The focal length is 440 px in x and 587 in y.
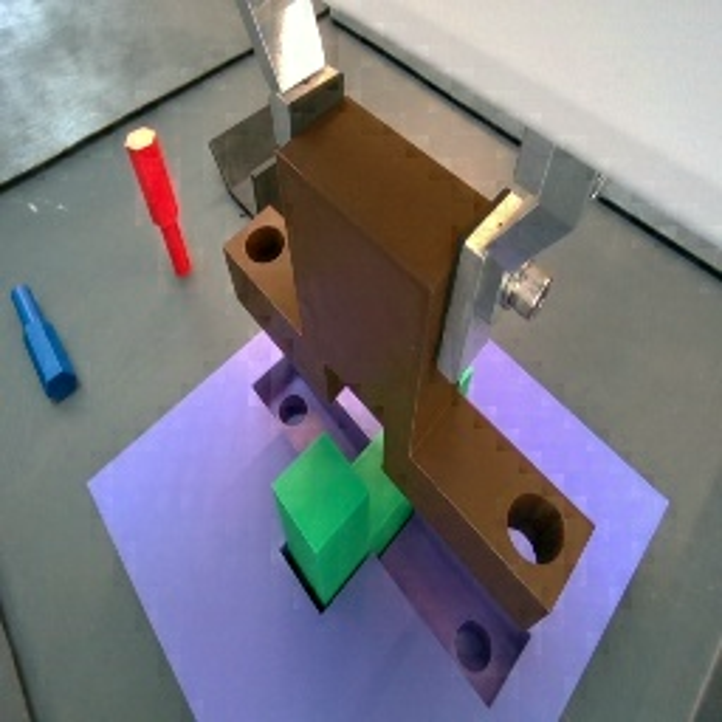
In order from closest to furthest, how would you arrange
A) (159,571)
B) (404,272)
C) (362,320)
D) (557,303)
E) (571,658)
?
(404,272)
(362,320)
(571,658)
(159,571)
(557,303)

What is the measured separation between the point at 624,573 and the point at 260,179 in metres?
0.34

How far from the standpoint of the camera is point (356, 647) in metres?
0.21

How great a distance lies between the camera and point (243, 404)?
271 mm

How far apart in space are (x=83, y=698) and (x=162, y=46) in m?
0.52

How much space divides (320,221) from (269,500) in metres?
0.14

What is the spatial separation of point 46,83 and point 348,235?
0.52 metres

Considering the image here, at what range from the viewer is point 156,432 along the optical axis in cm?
26.2

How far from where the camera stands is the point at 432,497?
17.5cm

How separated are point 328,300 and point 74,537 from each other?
0.24 metres

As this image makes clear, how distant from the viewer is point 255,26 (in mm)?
128

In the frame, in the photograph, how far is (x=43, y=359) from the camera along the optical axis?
0.33 m

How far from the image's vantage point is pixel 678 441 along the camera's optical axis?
31.4 cm

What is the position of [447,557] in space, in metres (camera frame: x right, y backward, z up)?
(0.053, -0.246, -0.081)

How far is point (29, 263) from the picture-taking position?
1.349 ft

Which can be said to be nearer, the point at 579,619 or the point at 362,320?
the point at 362,320

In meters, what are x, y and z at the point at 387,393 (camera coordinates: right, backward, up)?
(0.013, -0.159, -0.008)

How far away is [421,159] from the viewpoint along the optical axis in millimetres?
136

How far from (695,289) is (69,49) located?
656 mm

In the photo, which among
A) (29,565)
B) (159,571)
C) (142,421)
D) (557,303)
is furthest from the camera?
(557,303)

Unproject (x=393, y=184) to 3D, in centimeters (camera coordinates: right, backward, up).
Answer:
(1.2, -13.2, 4.0)

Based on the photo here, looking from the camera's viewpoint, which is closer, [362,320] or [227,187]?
[362,320]

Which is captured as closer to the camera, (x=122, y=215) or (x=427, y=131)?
(x=122, y=215)
